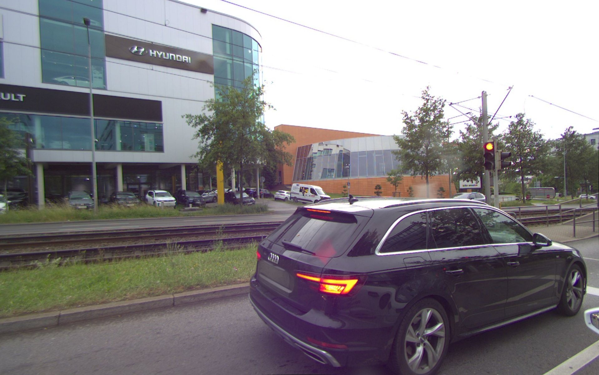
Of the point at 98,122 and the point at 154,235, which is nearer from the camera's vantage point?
the point at 154,235

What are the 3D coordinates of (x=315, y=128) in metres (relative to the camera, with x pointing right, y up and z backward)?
(3.20, 13.22, -69.55)

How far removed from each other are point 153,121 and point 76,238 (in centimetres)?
2543

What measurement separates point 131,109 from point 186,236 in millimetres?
25429

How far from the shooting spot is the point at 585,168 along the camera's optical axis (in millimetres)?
63873

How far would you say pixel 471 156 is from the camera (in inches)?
1718

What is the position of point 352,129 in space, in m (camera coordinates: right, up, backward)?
(12.50, 14.35, -76.41)

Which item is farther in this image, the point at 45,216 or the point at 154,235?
the point at 45,216

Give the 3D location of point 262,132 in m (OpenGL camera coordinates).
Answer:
(-3.11, 4.43, -24.60)

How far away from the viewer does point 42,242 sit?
874 cm

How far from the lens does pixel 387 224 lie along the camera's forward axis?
264 cm

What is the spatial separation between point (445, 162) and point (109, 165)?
1538 inches

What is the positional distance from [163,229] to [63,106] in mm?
24034

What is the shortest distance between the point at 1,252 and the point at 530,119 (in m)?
61.5

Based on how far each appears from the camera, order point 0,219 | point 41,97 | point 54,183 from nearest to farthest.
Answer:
1. point 0,219
2. point 41,97
3. point 54,183

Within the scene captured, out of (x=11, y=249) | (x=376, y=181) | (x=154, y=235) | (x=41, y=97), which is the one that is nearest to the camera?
(x=11, y=249)

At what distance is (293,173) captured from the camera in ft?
215

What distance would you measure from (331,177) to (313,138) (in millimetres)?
15457

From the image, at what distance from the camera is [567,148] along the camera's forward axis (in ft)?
191

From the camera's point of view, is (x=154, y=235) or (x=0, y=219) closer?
(x=154, y=235)

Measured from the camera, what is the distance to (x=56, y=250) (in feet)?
24.1

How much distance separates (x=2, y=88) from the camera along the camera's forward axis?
25313 mm

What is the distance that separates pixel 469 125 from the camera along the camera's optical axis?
142 ft
